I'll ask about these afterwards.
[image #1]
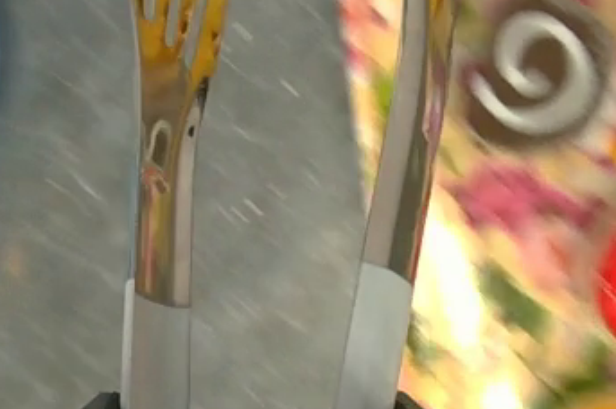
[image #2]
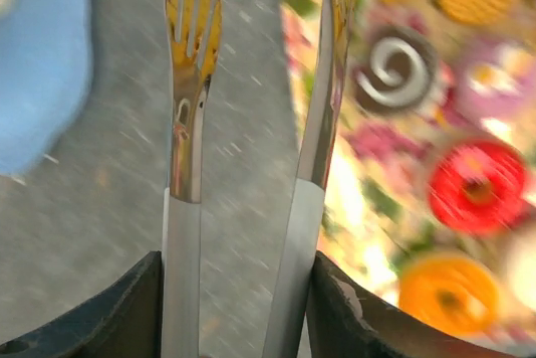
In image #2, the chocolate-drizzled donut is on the right.
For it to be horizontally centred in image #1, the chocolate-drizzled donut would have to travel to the left.
